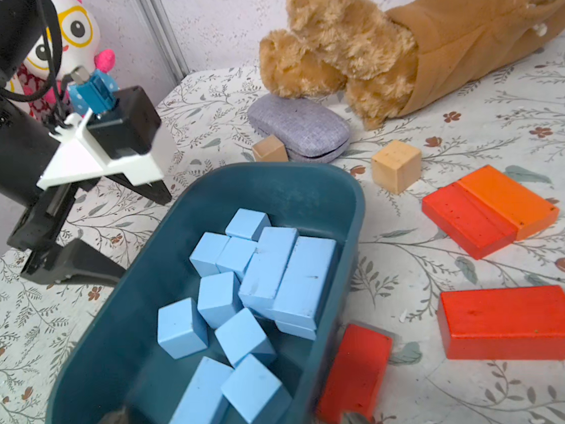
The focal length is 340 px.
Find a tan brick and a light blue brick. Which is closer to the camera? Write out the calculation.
Tan brick: pixel (397, 163), depth: about 29.1 cm
Light blue brick: pixel (196, 420), depth: about 21.7 cm
Depths: 21.7 < 29.1
Closer to the camera: light blue brick
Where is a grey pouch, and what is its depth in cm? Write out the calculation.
Location: (313, 133)
Opposite edges: (284, 143), (318, 103)
Span in pixels = sqrt((318 - 284)^2 + (143 - 103)^2) = 52 px
True span: about 5.8 cm
Distance = focal length * true span / span in pixels = 340 * 5.8 / 52 = 37.9 cm
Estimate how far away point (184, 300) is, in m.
0.271
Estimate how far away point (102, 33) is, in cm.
62.2
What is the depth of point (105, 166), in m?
0.216
